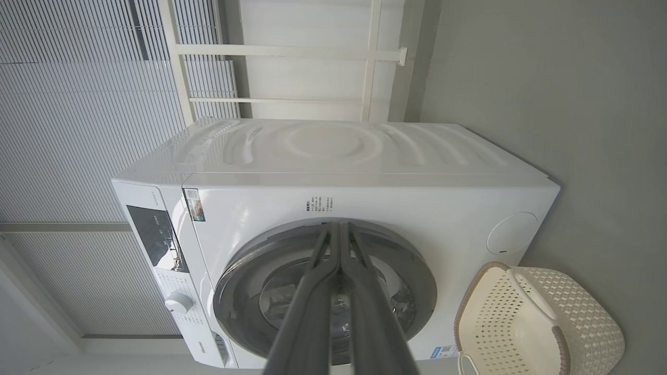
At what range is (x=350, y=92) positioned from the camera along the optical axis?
1269 millimetres

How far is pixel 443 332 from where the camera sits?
65.2 cm

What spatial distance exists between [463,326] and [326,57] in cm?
114.6

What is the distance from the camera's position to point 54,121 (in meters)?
1.326

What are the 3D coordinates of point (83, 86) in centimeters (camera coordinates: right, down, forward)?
(-128.2, -62.5, 125.8)

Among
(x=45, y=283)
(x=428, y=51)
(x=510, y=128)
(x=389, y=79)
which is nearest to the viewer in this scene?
(x=510, y=128)

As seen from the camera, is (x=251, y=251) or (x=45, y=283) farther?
(x=45, y=283)

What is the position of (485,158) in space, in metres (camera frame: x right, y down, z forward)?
(0.351, -0.115, 0.581)

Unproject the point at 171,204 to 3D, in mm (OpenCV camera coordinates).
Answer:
(-283, -6, 446)

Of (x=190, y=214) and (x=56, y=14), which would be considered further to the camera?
(x=56, y=14)

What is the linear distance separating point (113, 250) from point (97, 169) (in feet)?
2.009

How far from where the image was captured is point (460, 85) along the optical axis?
842 millimetres

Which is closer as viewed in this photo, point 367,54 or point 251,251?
point 251,251

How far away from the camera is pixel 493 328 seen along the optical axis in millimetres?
596

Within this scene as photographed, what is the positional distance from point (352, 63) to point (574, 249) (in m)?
1.127

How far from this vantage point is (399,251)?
472 mm

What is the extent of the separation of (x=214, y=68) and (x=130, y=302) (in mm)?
1950

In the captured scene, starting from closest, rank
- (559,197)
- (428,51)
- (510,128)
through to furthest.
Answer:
(559,197) → (510,128) → (428,51)

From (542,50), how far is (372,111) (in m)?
0.864

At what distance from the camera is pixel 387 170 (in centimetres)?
50.5

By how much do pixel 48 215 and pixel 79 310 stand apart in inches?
35.32

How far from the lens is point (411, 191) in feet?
1.495

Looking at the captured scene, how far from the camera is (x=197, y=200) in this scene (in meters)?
0.439
